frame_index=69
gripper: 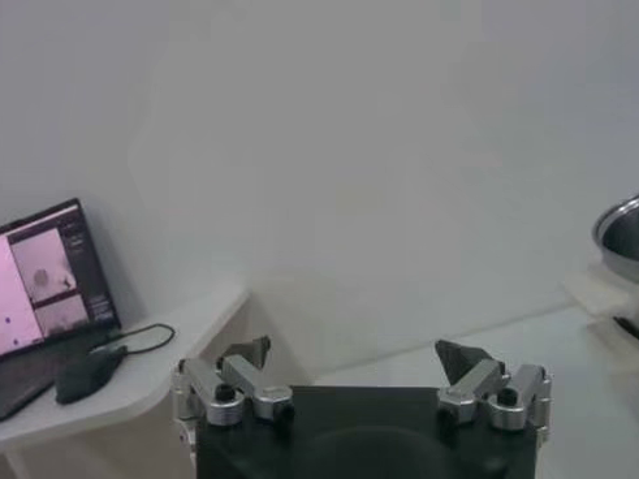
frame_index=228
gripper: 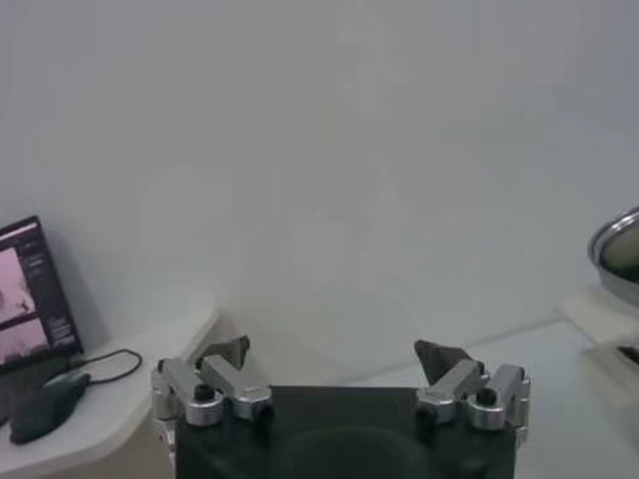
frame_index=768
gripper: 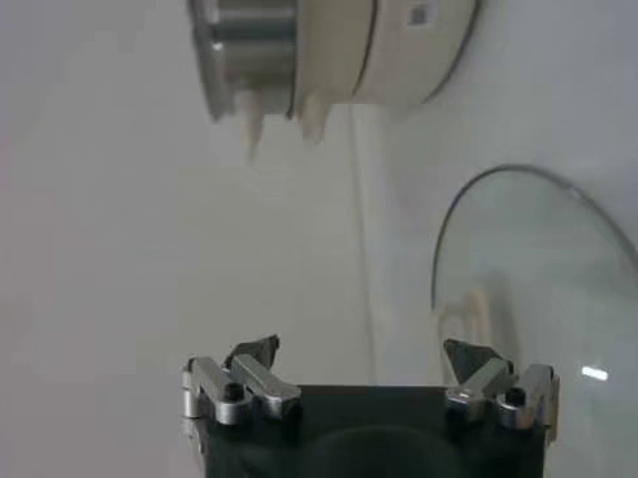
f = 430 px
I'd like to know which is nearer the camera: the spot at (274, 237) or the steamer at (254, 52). The steamer at (254, 52).
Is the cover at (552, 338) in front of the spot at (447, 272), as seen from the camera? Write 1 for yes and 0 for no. 1
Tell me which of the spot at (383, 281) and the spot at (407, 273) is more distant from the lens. The spot at (383, 281).
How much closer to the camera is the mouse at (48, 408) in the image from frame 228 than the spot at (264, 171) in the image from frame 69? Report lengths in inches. 9.6 in.
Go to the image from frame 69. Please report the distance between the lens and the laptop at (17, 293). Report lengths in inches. About 33.0 in.
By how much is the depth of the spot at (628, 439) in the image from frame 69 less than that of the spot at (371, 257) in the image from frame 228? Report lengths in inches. 11.0 in.
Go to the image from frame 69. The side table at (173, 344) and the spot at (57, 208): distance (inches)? About 15.2 in.
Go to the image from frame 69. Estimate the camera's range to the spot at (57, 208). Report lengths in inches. About 31.4 in.
